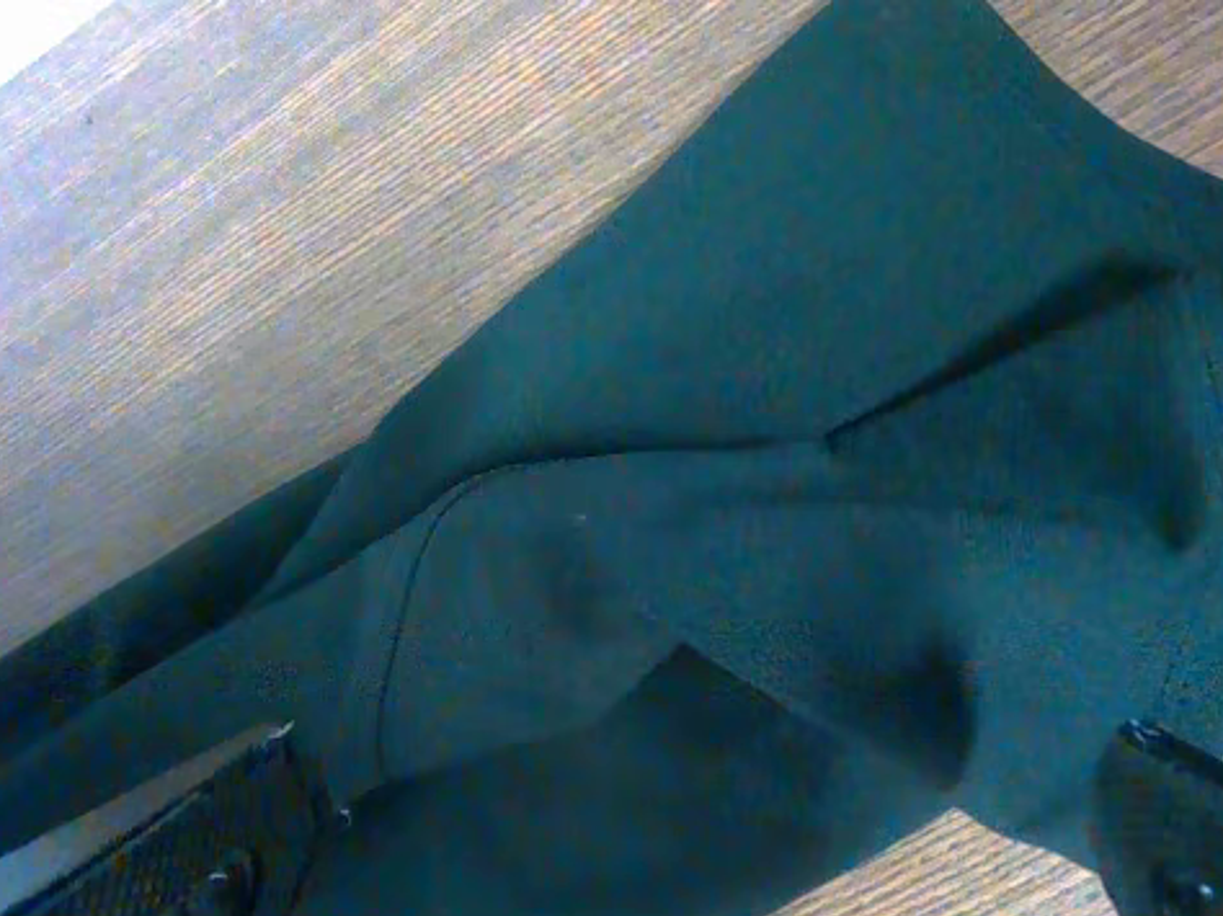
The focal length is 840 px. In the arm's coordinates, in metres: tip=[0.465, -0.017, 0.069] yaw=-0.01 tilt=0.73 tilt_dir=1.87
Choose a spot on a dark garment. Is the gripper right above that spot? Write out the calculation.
Dark garment: pixel (891, 486)
Going straight down, the gripper lands at: (798, 734)
Error right in the image ≈ 0.020 m
Error up in the image ≈ 0.047 m
Image right, in the arm's axes = (cos(yaw), sin(yaw)) = (cos(-0.01), sin(-0.01)) = (1.000, -0.010)
Image up, in the arm's axes = (-sin(yaw), cos(yaw)) = (0.010, 1.000)
Move = error right × image right + error up × image up = 0.020 × (1.000, -0.010) + 0.047 × (0.010, 1.000) = (0.020, 0.047) m
Goal = tip + move = (0.465, -0.017) + (0.020, 0.047) = (0.485, 0.030) m
Distance to move = √(0.020² + 0.047²) = 0.051 m
Lined up (within 0.02 m)? 0.051 ≥ 0.02, so no
